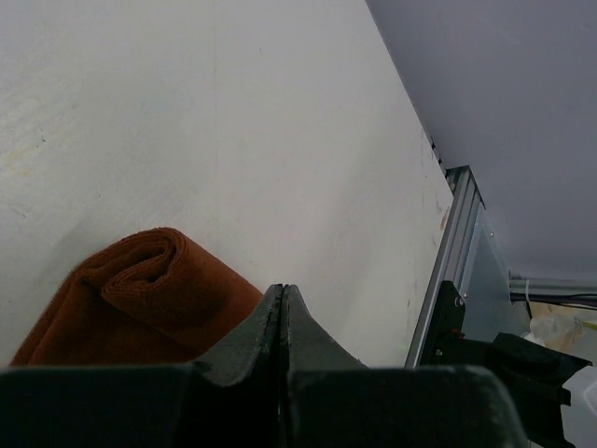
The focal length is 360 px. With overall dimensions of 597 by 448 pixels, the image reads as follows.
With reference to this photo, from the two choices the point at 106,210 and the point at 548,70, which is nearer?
the point at 106,210

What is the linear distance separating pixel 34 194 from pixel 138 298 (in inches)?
2.66

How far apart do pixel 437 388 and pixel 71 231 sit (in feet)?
0.611

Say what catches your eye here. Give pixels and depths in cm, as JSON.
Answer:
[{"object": "rust towel", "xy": [140, 289], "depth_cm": 15.5}, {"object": "metal rail", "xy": [448, 262], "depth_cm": 49.4}]

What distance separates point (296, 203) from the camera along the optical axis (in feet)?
0.940

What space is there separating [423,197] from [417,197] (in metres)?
0.019

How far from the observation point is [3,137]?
0.508ft

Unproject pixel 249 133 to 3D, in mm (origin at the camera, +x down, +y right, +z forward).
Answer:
(-66, -39, 255)

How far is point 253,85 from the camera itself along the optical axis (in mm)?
261

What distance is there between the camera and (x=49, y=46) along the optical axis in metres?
0.169

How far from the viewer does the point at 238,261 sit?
0.242 m

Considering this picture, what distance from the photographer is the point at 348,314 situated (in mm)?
327

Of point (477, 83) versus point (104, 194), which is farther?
point (477, 83)

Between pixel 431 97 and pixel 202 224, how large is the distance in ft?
1.313

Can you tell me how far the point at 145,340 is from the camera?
0.185 m

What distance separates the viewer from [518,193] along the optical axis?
57.0cm

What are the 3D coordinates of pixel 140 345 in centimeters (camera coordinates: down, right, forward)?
(6.0, -8.3, 18.3)

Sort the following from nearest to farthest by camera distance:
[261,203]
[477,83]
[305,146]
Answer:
[261,203], [305,146], [477,83]
